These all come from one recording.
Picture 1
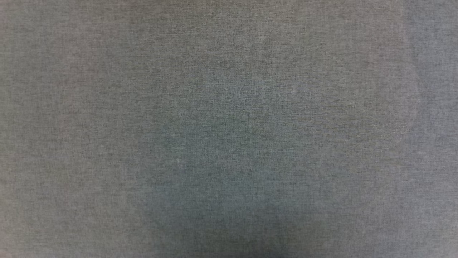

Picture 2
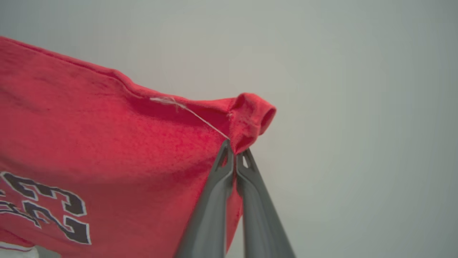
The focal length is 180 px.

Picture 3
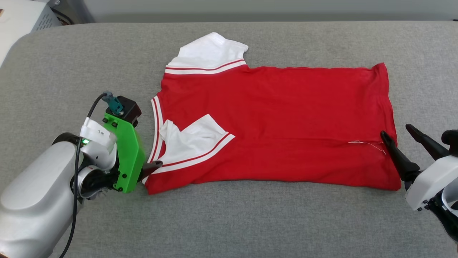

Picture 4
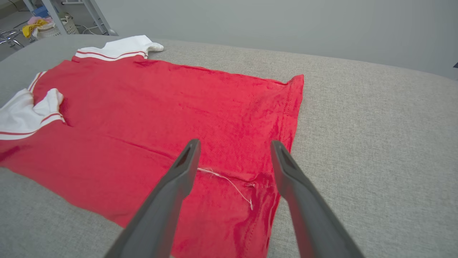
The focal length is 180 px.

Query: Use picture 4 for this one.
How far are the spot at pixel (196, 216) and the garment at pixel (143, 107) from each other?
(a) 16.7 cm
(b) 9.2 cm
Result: a
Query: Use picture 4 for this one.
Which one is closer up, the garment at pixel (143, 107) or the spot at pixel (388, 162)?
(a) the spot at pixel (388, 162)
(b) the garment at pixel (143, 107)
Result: a
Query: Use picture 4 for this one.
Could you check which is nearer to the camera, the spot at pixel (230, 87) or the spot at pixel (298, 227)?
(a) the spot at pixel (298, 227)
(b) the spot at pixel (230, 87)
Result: a
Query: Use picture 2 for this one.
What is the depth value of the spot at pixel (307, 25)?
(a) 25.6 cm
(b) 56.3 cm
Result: a
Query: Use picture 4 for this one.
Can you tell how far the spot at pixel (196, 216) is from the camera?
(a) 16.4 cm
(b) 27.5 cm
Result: a
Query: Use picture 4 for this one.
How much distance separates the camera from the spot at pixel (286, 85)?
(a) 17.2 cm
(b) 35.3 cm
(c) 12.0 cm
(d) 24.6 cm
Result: d
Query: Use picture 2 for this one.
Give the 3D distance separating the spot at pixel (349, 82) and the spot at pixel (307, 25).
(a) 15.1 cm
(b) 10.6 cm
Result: b
